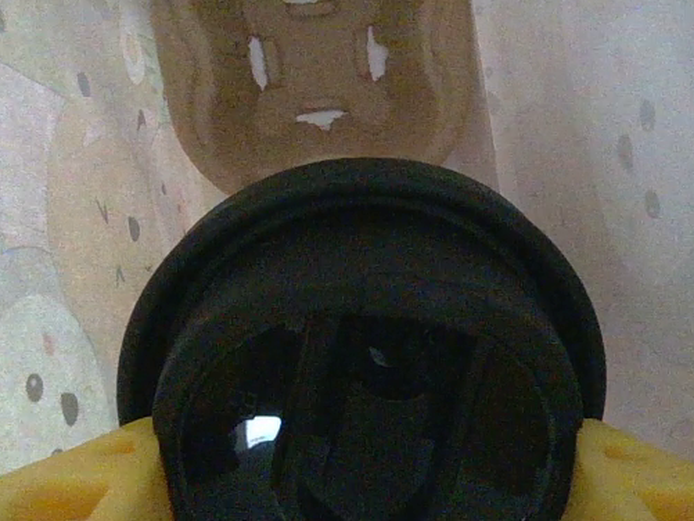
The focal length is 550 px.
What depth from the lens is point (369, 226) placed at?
0.083 meters

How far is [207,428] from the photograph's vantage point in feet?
0.260

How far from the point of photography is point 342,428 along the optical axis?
0.079 meters

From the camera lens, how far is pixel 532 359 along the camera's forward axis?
0.246 feet

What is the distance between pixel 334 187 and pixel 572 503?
2.24 inches

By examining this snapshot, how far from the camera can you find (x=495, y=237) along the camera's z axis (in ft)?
0.287

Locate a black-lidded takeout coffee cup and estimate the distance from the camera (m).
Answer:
[369, 384], 0.077 m

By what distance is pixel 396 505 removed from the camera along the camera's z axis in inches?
3.23

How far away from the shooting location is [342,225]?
84 mm

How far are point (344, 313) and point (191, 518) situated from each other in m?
0.039

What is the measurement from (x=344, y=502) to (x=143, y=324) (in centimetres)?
4.2

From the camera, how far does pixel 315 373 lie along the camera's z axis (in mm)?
77

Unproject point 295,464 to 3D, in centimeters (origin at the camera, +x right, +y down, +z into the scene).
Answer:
(-0.7, 3.0, 8.0)

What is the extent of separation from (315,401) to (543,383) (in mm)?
33

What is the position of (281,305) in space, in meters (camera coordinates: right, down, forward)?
(-0.009, 0.006, 0.073)
